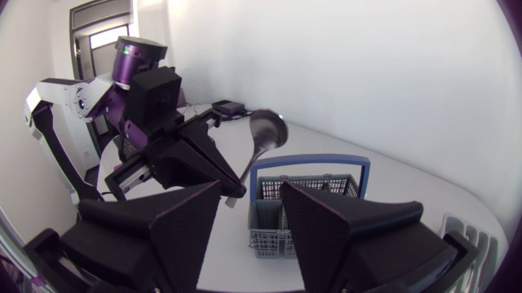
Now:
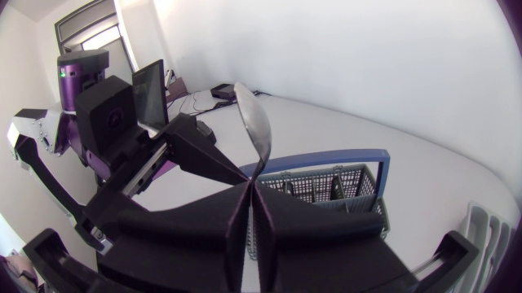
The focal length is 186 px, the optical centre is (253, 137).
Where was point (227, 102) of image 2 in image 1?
[227, 118]
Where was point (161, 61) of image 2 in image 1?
[173, 68]
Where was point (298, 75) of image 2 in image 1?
[297, 100]
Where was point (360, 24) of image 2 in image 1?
[357, 60]
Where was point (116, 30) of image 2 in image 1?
[125, 30]
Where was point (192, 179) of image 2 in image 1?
hidden
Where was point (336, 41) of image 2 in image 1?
[334, 73]
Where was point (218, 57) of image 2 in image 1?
[223, 74]
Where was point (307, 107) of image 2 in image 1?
[302, 130]
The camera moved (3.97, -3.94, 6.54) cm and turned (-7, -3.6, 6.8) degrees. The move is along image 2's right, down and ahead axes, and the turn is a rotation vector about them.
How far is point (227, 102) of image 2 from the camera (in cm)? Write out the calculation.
Match in image 1: (227, 118)
Lens distortion: small
With the camera's turn undone = (227, 118) rotated by (7, 3.6, -6.8) degrees = (235, 97)
Shift in x = 235 - 227 = 8 px, too small to triangulate
Depth ≈ 104.4 cm
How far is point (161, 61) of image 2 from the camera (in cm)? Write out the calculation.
Match in image 1: (173, 68)
Lens distortion: too large to triangulate
Depth ≈ 78.0 cm
